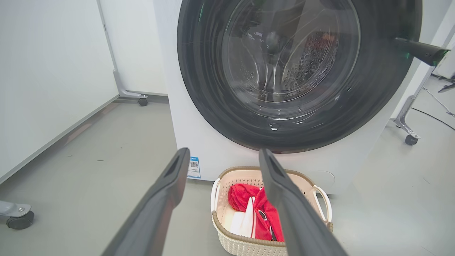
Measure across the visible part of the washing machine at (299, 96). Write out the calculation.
Physical span ≈ 56.4 cm
Endpoints: (168, 96), (400, 96)
Apparent span = 400 - 168 = 232 px
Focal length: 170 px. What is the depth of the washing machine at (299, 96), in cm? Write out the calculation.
Distance = focal length × physical span / apparent span = 170 × 56.4 / 232 = 41.3 cm
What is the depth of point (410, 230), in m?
0.525
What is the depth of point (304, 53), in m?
0.394
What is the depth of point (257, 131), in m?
0.443
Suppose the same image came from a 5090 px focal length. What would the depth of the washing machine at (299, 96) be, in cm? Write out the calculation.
Distance = focal length × physical span / apparent span = 5090 × 56.4 / 232 = 1237.4 cm
